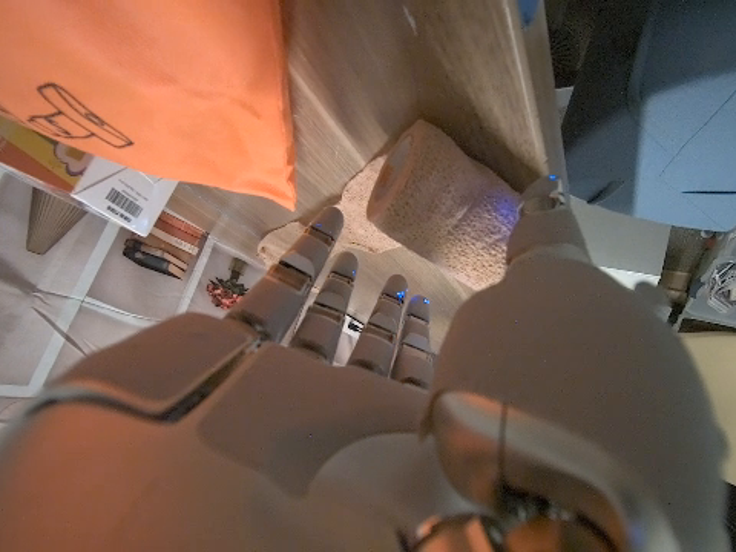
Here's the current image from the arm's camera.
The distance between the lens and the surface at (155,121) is 0.15 m.
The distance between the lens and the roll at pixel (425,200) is 0.14 m.
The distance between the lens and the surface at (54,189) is 0.27 m.
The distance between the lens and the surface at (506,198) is 0.15 m.
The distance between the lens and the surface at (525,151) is 0.15 m.
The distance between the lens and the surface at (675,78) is 0.50 m.
